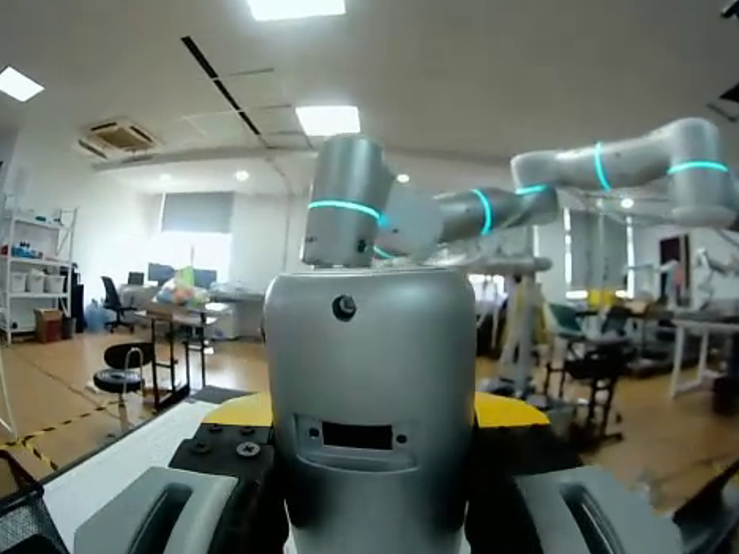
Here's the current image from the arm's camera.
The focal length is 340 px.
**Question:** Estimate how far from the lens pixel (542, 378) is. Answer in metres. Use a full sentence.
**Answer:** Pixel (542, 378) sits 2.654 m from the camera.

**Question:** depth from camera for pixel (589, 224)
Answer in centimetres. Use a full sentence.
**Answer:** Measured from the camera, pixel (589, 224) is 403.4 cm away.

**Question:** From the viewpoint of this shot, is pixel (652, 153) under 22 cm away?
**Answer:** no

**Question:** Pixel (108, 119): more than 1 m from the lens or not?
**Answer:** yes

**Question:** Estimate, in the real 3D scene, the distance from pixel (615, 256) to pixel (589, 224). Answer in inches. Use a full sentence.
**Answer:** As the crow flies, pixel (615, 256) to pixel (589, 224) is 24.3 in.

